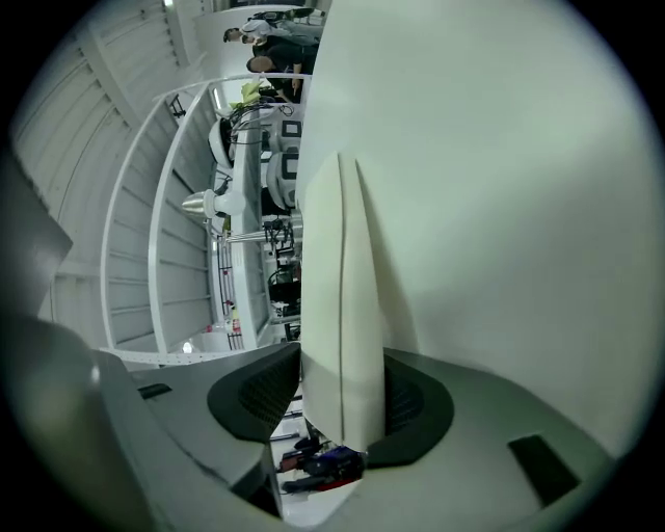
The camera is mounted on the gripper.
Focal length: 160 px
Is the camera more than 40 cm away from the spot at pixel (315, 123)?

No

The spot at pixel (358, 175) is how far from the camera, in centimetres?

Around 10.2 cm

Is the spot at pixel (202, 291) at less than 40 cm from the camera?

No

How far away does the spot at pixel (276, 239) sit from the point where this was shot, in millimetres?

Around 457 mm

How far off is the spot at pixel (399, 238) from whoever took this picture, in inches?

Around 3.0 in

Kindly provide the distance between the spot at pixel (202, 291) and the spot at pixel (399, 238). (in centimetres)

Around 123.6 cm

